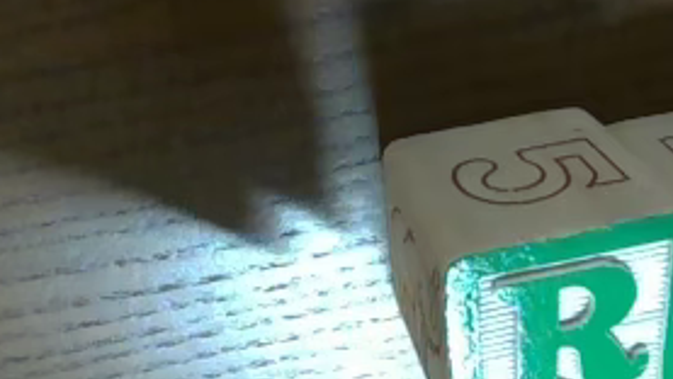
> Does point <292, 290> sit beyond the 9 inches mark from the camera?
No.
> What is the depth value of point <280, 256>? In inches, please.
4.5 inches.
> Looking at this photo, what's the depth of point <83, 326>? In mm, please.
115 millimeters.
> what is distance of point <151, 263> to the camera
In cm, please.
11.2 centimeters.
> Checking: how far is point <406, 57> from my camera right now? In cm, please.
10.4 centimeters.
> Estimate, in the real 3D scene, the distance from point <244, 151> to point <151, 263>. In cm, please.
2.1 centimeters.
